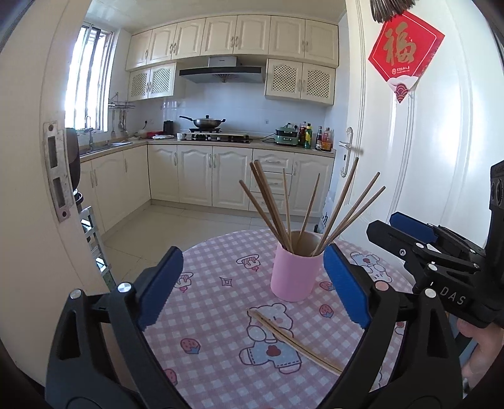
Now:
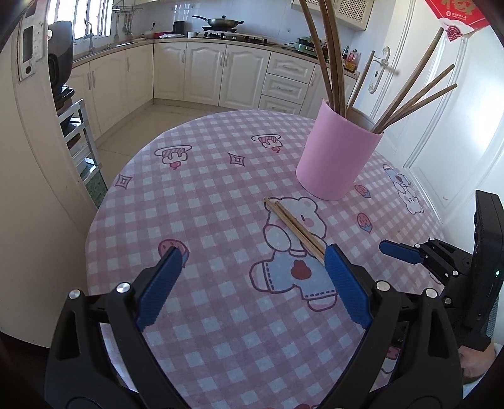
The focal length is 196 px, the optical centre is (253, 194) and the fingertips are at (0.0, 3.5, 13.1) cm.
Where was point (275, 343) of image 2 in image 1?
[258, 392]
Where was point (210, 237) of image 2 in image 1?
[212, 336]
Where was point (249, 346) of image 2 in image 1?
[241, 395]
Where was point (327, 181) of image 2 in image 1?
[290, 291]
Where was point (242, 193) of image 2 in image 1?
[231, 307]
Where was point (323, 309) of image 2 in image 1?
[291, 372]
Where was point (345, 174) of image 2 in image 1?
[302, 285]
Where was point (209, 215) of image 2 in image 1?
[210, 323]
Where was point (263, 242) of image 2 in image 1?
[247, 336]
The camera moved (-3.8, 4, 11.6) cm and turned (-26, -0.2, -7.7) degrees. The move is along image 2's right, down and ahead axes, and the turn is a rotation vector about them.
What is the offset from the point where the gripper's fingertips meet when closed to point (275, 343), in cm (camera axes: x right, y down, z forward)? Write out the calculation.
Same point in image 1: (258, 392)
Lens distortion: too large to triangulate
Depth ≈ 12.0 cm
Right of the camera ≈ 1.7 cm
Down from the camera ≈ 11.8 cm
From the fingertips = (right, down, depth) - fingertips = (1.7, 11.8, 12.0) - (0.0, 3.5, 13.1) = (1.7, 8.3, -1.1) cm
Between the fingers? no
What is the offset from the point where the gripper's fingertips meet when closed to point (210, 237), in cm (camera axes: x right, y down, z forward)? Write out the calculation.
Same point in image 1: (212, 336)
Lens distortion: too large to triangulate
Depth ≈ 17.7 cm
Right of the camera ≈ -4.1 cm
Down from the camera ≈ 4.0 cm
From the fingertips = (right, down, depth) - fingertips = (-4.1, 4.0, 17.7) - (0.0, 3.5, 13.1) = (-4.1, 0.5, 4.6) cm
Between the fingers? no
